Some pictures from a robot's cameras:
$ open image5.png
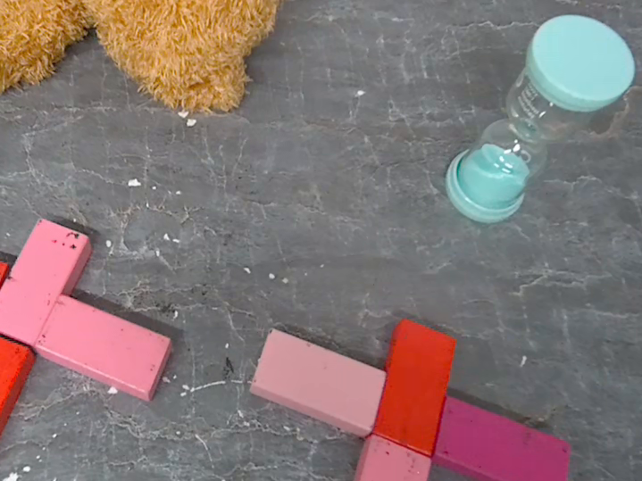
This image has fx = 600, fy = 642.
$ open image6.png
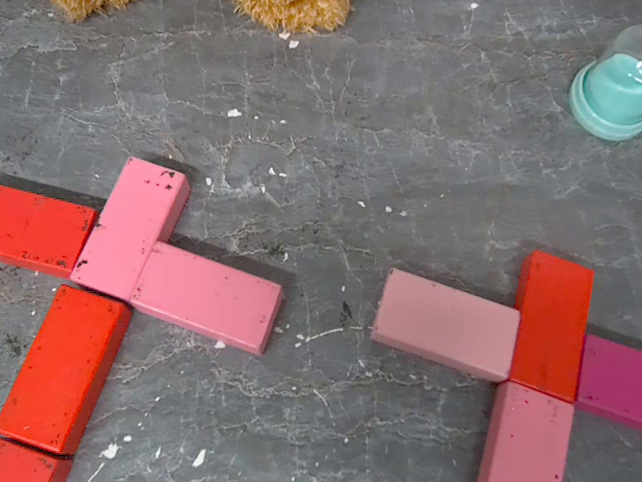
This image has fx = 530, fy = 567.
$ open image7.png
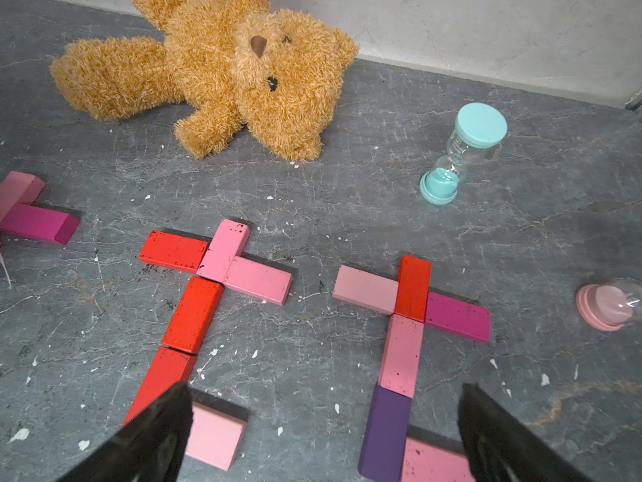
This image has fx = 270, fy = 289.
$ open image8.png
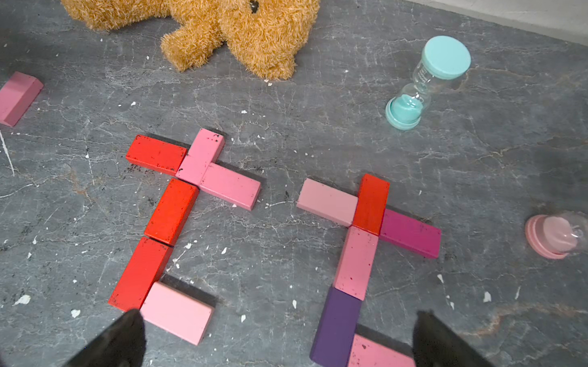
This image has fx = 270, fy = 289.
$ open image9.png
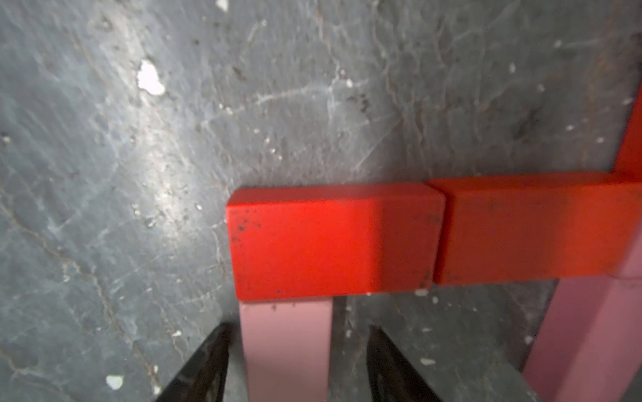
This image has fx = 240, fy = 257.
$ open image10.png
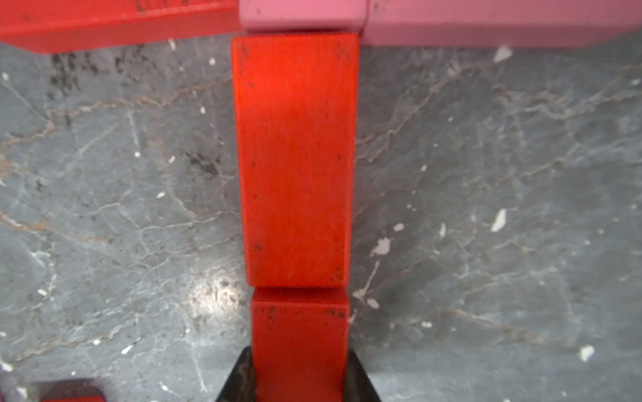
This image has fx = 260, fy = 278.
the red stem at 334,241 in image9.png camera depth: 0.07 m
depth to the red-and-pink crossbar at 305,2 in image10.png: 0.06 m
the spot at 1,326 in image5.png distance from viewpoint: 0.27 m
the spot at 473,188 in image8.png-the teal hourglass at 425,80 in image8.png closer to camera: the teal hourglass at 425,80 in image8.png
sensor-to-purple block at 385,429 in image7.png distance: 0.22 m
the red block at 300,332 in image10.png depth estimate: 0.08 m
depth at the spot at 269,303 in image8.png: 0.27 m
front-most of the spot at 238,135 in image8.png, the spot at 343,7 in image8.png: the spot at 238,135 in image8.png
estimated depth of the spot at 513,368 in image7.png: 0.25 m
